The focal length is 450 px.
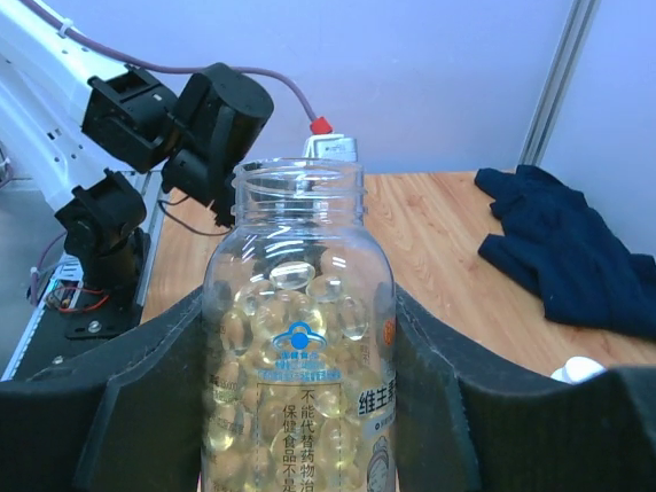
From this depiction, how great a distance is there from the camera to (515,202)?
2.430ft

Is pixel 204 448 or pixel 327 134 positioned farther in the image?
pixel 327 134

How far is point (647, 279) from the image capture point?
61.7 cm

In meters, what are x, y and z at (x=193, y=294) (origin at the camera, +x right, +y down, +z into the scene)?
(-0.038, 0.014, 0.126)

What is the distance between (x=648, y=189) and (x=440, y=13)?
43.3cm

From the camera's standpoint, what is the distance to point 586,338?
56.8cm

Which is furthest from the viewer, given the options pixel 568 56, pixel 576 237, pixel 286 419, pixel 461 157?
pixel 461 157

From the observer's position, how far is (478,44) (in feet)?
2.578

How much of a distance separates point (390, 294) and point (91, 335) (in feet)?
1.656

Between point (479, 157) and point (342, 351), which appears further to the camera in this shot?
point (479, 157)

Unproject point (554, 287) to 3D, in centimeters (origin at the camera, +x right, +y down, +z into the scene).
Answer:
(29.7, 5.4, 58.7)

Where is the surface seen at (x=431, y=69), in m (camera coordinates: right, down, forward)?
(0.188, -0.321, 0.800)

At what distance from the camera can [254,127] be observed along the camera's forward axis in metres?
0.368

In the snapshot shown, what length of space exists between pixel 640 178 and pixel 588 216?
0.296 feet

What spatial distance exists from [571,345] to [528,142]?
51.2 cm

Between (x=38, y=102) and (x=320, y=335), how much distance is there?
1.637 feet

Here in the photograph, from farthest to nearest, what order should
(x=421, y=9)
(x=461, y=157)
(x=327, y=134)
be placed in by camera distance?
(x=461, y=157) → (x=421, y=9) → (x=327, y=134)

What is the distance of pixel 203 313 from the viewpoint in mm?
115

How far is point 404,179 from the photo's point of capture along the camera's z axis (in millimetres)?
870

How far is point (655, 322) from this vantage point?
0.555 metres

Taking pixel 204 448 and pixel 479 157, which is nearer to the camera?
pixel 204 448

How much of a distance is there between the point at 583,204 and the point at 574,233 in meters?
0.123

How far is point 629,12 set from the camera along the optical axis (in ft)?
2.243
